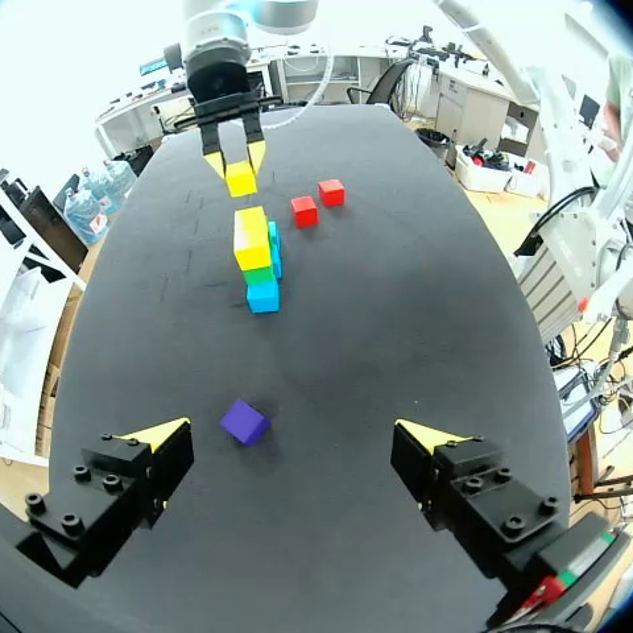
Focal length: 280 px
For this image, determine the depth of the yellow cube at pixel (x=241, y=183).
28.5cm
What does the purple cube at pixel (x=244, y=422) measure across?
3.6cm
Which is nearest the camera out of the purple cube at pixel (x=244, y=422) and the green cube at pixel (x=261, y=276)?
The purple cube
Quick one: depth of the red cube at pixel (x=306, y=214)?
36.0cm
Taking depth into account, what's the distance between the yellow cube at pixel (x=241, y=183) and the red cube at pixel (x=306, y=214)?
10.8cm
